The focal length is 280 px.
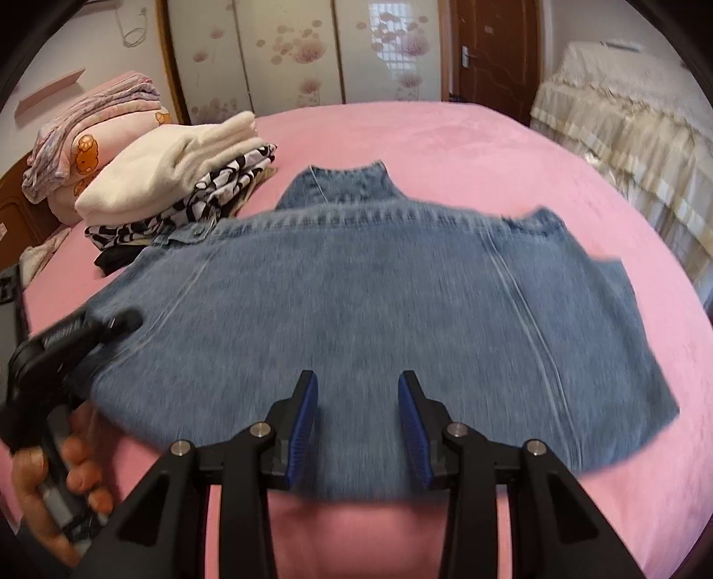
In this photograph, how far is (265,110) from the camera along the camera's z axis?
5.174ft

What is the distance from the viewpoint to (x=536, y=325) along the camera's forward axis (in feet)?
0.584

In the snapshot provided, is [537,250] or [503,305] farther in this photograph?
[537,250]

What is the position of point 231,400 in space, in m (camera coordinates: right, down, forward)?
(-0.082, 0.061, 0.157)

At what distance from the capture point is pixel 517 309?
0.624ft

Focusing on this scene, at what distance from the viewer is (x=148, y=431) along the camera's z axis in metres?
0.139

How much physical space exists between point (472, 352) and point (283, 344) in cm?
13.0

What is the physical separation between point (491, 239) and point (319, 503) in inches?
10.49

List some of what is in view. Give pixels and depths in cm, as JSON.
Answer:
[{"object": "pink bed", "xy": [490, 147], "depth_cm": 46.2}, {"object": "folded blue denim garment", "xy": [379, 290], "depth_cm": 21.3}]

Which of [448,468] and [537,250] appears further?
[537,250]

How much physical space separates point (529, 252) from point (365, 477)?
248mm

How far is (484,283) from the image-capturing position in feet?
0.693

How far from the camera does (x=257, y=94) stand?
1466 mm

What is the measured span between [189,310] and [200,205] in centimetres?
17.6

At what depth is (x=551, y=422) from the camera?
0.426ft

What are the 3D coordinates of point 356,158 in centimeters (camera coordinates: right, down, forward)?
(-0.2, -26.9, 44.3)

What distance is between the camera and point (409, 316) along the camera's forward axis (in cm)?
19.6

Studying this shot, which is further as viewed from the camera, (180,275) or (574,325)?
(180,275)
